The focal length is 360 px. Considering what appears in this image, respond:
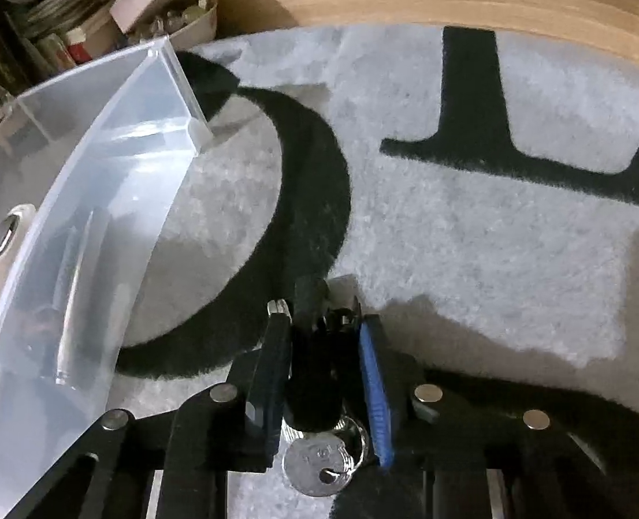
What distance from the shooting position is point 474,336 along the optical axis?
0.13 metres

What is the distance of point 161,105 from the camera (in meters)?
0.17

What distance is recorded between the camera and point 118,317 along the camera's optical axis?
0.527 ft

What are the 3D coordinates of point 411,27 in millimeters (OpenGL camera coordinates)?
(72, 181, -230)

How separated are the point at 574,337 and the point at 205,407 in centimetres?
13.5

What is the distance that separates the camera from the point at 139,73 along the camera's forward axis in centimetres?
14.1

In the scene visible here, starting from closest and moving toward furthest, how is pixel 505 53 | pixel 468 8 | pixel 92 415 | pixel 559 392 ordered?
pixel 559 392, pixel 92 415, pixel 505 53, pixel 468 8

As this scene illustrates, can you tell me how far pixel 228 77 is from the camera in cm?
24.5

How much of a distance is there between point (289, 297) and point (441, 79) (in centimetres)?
16.6

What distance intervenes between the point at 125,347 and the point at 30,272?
0.219 ft

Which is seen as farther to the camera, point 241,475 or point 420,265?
point 420,265

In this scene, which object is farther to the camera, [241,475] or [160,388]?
[160,388]

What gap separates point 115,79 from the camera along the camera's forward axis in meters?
0.17

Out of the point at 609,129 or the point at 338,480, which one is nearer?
the point at 338,480

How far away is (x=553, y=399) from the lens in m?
0.11

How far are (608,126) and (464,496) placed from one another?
223 mm

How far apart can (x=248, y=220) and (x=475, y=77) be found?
0.17 metres

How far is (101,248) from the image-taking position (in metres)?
0.18

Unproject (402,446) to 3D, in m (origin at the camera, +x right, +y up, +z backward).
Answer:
(0.017, -0.039, -0.066)

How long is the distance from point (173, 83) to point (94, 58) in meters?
0.19

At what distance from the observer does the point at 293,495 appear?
0.11m

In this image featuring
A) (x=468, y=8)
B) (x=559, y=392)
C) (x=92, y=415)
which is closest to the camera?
(x=559, y=392)

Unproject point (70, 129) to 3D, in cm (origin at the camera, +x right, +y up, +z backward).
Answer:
(-19.4, 9.8, -21.3)
